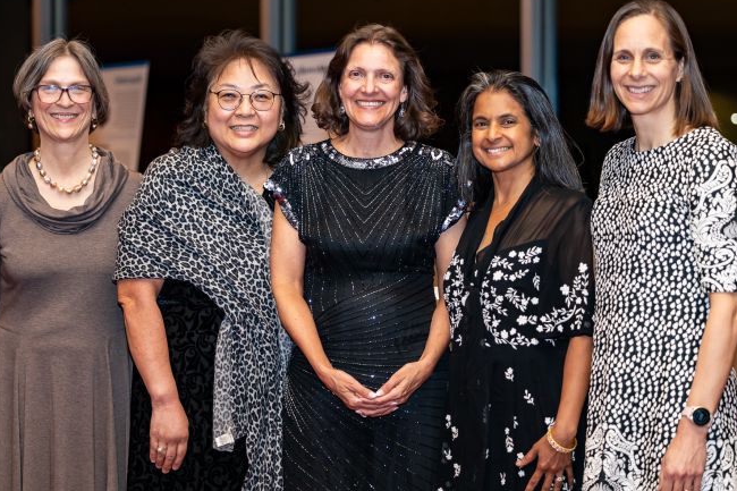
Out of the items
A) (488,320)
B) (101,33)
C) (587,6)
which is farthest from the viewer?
(101,33)

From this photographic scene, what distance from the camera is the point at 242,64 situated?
298 cm

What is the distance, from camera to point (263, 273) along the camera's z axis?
2899 millimetres

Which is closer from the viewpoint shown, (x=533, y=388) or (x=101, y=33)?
(x=533, y=388)

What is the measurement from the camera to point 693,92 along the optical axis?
7.70 feet

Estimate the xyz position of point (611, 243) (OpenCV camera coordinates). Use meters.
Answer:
(0.57, -0.01, 2.39)

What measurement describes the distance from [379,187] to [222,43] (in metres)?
0.67

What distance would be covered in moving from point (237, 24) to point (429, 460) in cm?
654

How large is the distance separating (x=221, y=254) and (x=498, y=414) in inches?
34.9

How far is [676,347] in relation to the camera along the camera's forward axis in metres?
2.25

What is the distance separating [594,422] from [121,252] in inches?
53.7

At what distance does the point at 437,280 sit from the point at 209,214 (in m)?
0.68

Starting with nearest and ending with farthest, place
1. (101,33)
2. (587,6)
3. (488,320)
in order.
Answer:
(488,320), (587,6), (101,33)

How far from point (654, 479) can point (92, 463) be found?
1.58m

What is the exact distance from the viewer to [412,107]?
2893 millimetres

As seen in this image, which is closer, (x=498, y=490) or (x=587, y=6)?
(x=498, y=490)

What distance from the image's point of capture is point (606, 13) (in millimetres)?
7489

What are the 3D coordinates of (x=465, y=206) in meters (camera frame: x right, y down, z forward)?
(0.27, -0.11, 2.81)

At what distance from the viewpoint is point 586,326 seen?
2517 millimetres

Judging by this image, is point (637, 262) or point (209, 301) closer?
point (637, 262)

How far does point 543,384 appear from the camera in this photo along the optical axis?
256 centimetres

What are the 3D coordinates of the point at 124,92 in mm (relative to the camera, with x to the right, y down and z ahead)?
(-1825, -1143, 7582)

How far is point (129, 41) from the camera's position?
930 cm
